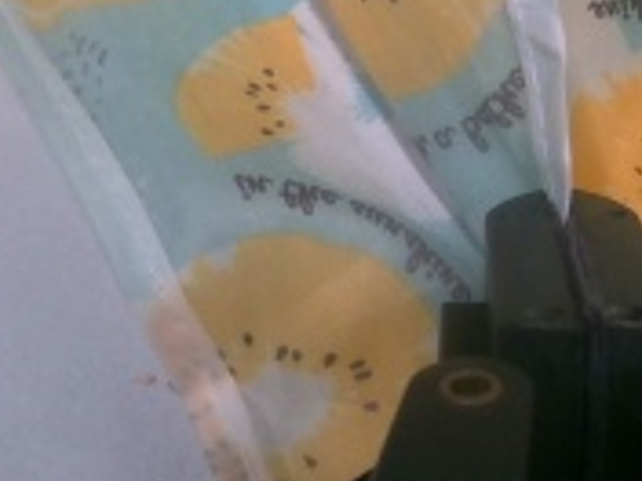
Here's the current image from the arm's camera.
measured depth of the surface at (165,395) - 0.117 m
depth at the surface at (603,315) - 0.075 m
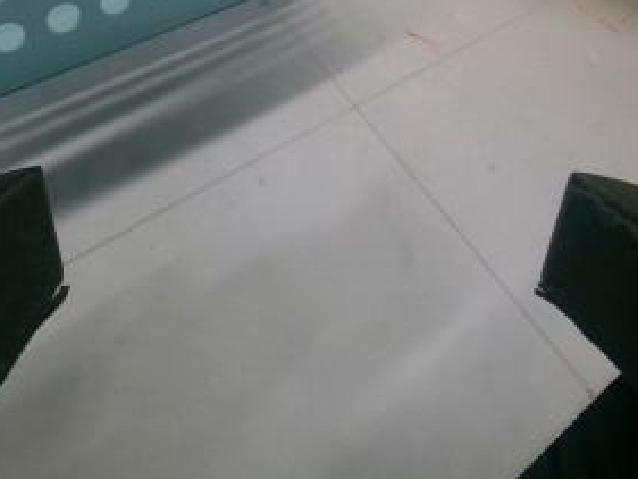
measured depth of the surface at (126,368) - 0.114 m
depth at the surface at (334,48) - 0.168 m
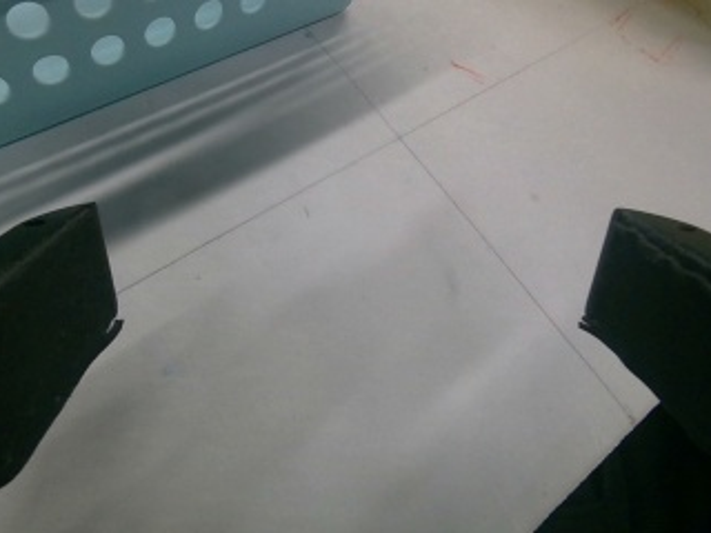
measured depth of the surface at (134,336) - 0.117 m
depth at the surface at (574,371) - 0.141 m
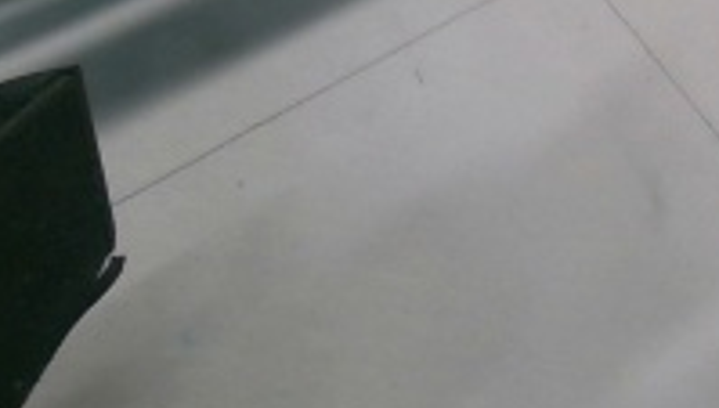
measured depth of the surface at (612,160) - 0.137 m
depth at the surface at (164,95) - 0.134 m
